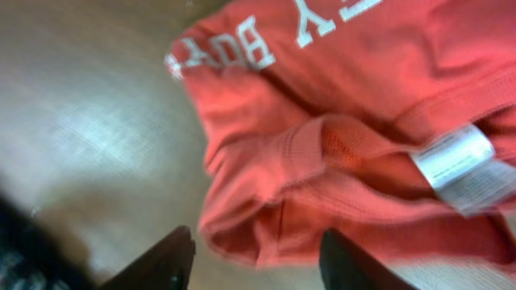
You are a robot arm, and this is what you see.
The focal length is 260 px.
The along-axis distance from the fingertips to the white label @ (454, 155) works out to 53 mm.
Measured left/right from the fingertips, the T-shirt @ (330, 81) sits 42 mm to the right.
Aligning the TCP with the white label @ (454, 155) requires a shift to the right.
The forward distance from the fingertips along the gripper's axis to the T-shirt @ (330, 81) is 79 mm.
